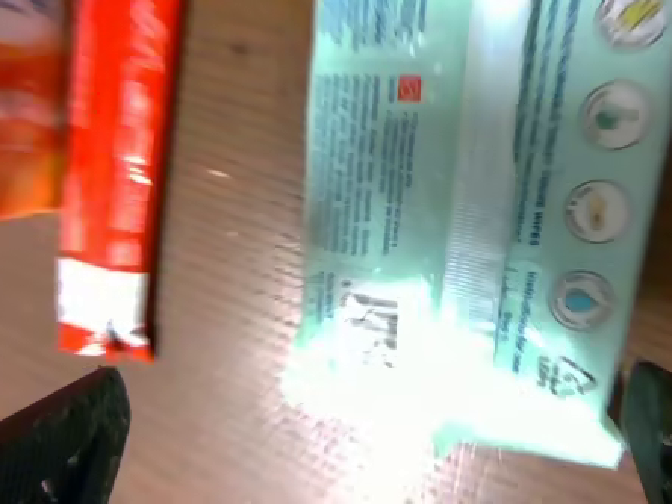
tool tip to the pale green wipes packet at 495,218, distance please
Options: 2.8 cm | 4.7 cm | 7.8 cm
4.7 cm
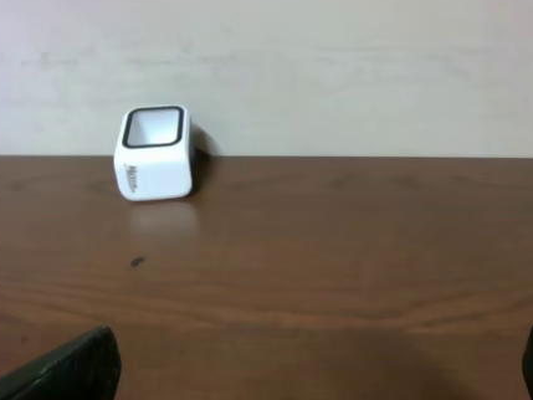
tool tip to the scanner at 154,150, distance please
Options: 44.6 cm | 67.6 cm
44.6 cm
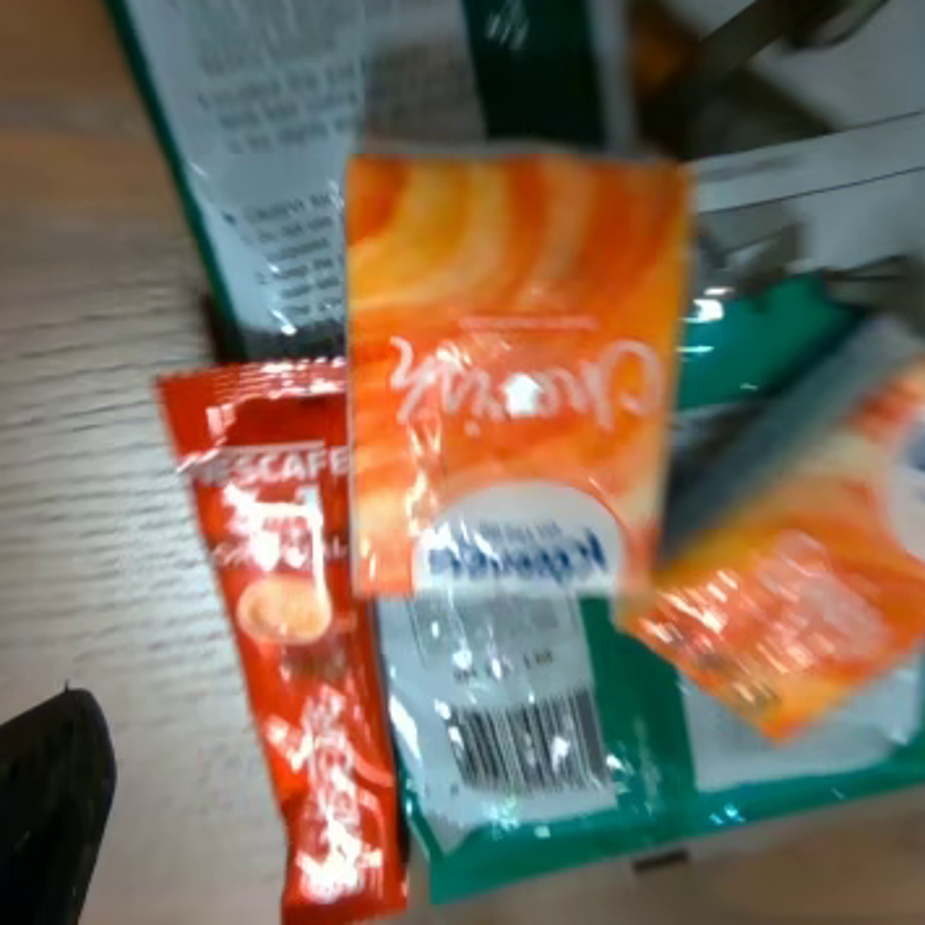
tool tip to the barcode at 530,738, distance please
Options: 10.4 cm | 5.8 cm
10.4 cm
